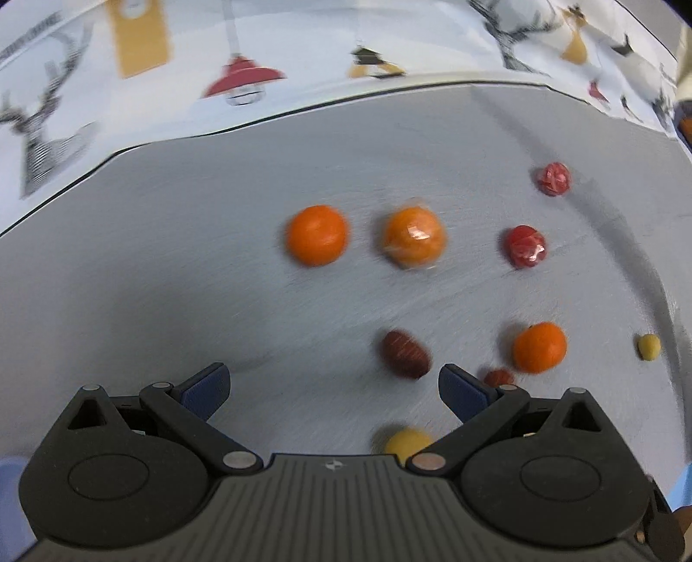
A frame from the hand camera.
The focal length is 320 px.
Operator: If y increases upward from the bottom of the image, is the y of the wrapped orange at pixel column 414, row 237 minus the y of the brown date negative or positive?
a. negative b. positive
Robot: b
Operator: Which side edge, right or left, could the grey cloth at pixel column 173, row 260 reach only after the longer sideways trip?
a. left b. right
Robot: b
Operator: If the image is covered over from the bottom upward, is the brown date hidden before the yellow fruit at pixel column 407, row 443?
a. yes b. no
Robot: b
